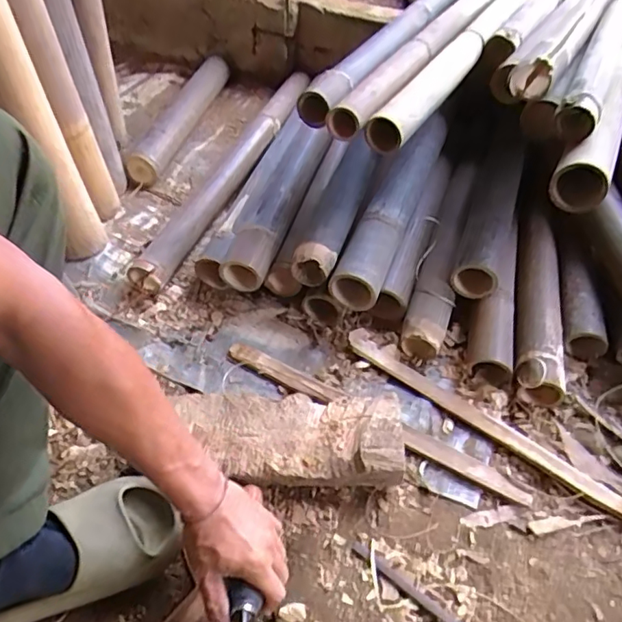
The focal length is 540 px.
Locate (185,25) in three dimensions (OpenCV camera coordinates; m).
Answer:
(-0.270, -0.614, 1.169)

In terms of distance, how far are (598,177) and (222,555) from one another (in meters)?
0.54

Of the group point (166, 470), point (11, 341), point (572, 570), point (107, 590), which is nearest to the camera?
point (11, 341)

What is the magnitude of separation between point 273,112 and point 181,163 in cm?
21.3

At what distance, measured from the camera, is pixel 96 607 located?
1.761 ft

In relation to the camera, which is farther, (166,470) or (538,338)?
(538,338)

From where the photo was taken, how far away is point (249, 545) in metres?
0.49

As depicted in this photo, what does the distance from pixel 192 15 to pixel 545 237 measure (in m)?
0.86

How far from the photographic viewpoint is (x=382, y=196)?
805 mm

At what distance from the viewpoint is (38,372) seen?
0.39 m

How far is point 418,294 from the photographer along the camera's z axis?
79.3cm

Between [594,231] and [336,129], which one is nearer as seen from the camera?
[336,129]

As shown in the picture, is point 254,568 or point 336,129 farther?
point 336,129

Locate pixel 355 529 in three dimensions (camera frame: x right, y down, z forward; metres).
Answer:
(0.048, 0.236, 0.586)

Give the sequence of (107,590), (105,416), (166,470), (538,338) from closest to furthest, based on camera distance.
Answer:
(105,416), (166,470), (107,590), (538,338)

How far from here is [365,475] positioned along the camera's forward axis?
1.923 feet

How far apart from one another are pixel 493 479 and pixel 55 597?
47.2cm

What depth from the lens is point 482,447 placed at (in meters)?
0.67

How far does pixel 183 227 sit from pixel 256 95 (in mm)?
467

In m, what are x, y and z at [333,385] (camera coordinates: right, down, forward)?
(0.030, 0.097, 0.713)

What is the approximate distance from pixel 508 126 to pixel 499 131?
0.04m

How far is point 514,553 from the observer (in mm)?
588

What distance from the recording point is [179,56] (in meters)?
1.23
